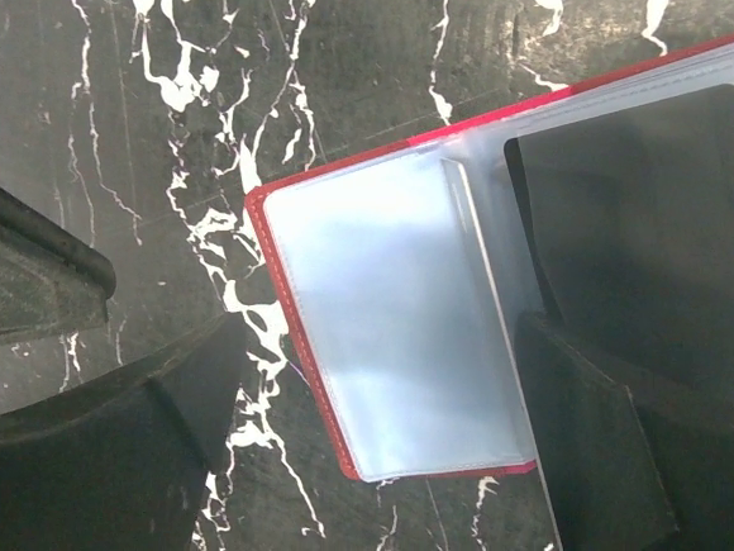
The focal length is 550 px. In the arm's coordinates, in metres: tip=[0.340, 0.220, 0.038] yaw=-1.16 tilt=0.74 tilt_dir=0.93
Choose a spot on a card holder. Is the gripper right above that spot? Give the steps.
Card holder: pixel (682, 214)
Spot straight below the gripper: (370, 308)
Offset right in the picture ≈ 0.076 m
Offset up in the picture ≈ 0.032 m
Picture right, in the arm's axes = (cos(yaw), sin(yaw)) = (cos(-1.16), sin(-1.16)) = (0.399, -0.917)
Picture up, in the arm's axes = (-sin(yaw), cos(yaw)) = (0.917, 0.399)
Move = offset right × picture right + offset up × picture up = 0.076 × (0.399, -0.917) + 0.032 × (0.917, 0.399) = (0.060, -0.057) m
Goal = tip + move = (0.340, 0.220) + (0.060, -0.057) = (0.400, 0.163) m
Length of the move = √(0.060² + (-0.057)²) = 0.083 m
Lined up (within 0.02 m)? 0.083 ≥ 0.02, so no
